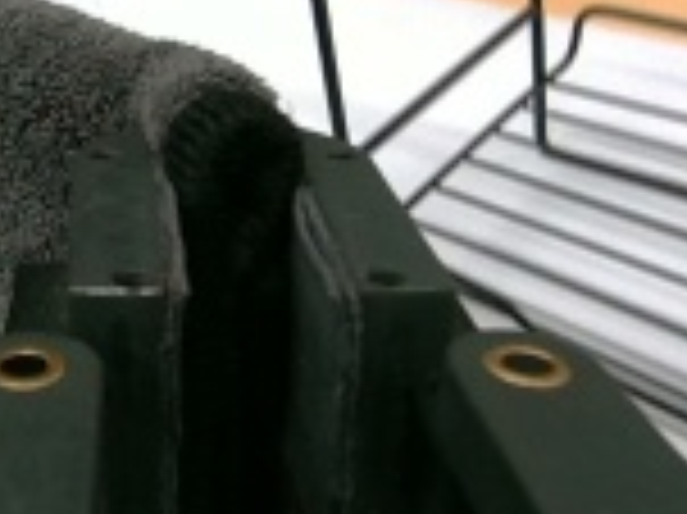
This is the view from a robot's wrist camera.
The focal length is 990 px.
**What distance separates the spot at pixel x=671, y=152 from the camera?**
392 mm

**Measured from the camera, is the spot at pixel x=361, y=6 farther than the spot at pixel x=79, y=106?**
yes

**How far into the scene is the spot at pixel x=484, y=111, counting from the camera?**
425 mm

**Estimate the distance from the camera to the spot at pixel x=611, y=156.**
394 mm

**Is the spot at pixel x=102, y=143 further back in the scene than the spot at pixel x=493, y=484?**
yes

